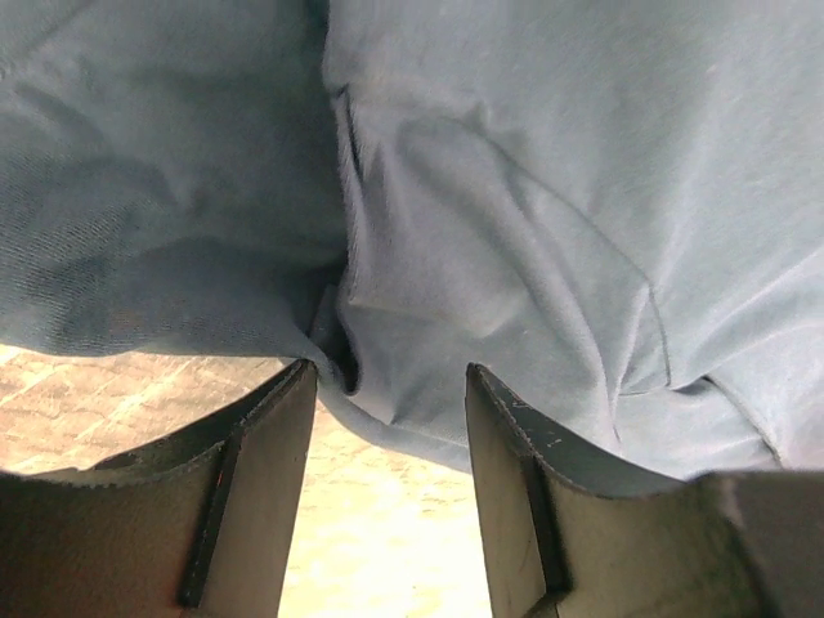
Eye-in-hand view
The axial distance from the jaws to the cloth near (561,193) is 5.4 cm.
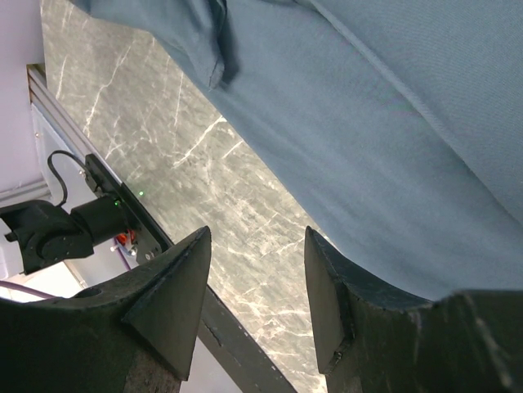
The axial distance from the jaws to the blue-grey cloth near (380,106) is 8.9 cm.
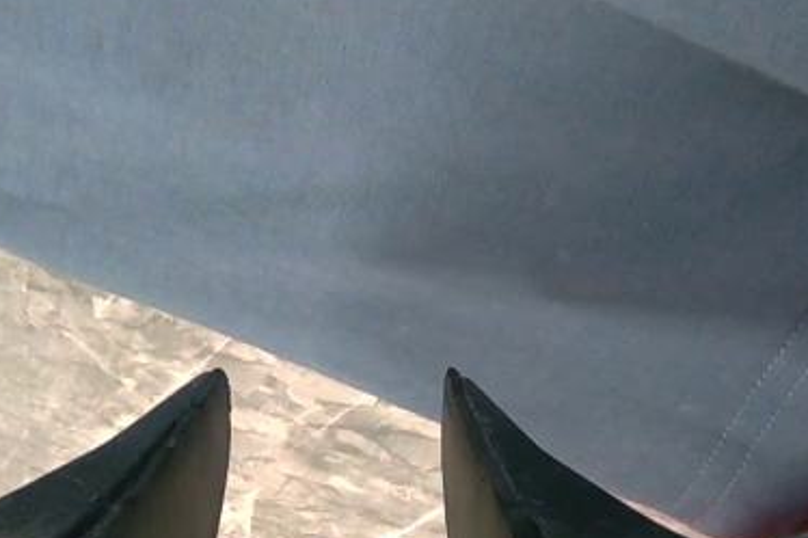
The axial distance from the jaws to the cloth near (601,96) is 3.7 cm.
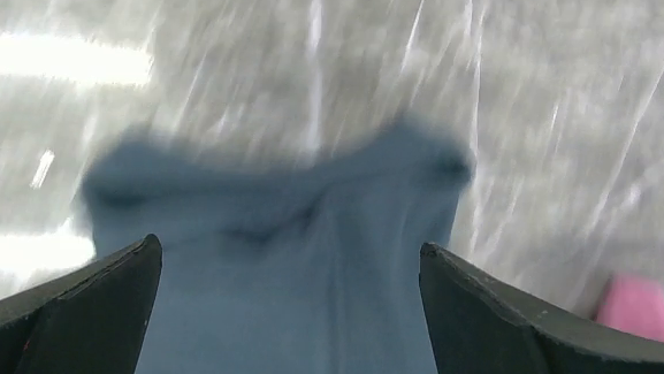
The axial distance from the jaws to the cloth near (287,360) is 2.7 cm.
